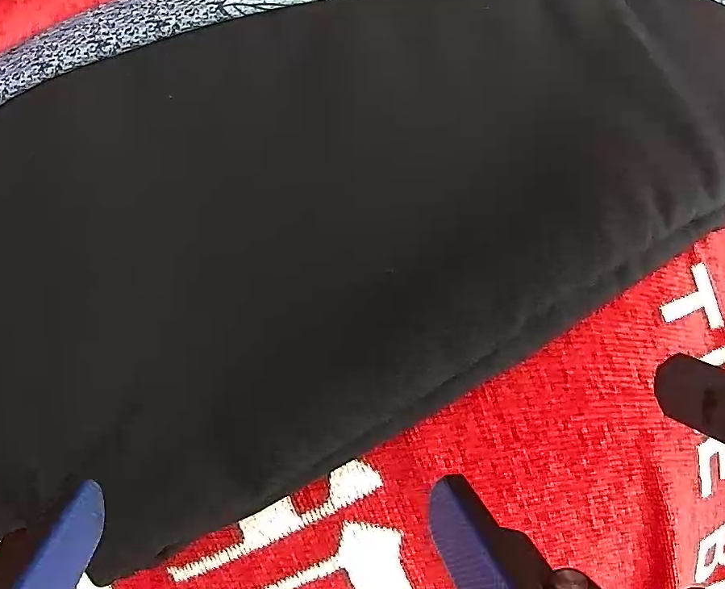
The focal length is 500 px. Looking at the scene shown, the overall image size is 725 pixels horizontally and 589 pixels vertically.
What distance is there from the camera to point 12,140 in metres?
0.172

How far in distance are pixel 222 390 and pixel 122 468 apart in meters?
0.051

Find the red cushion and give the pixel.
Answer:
(543, 440)

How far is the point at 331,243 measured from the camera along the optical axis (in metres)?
0.182

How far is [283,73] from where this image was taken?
0.188m

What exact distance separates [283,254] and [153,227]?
2.03 inches

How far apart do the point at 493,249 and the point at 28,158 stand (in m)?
0.197

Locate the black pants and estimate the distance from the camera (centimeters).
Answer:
(228, 247), 17.8 centimeters

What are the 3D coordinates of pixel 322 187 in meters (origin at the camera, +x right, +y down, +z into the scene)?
(-0.014, -0.040, 0.184)

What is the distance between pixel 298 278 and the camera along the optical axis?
17.9cm

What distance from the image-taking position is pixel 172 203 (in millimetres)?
178

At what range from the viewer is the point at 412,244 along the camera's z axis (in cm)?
18.5

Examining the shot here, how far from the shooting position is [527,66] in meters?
0.199

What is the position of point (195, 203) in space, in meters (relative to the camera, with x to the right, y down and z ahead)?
(-0.062, -0.036, 0.179)

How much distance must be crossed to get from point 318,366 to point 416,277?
49 millimetres

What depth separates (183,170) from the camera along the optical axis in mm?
180
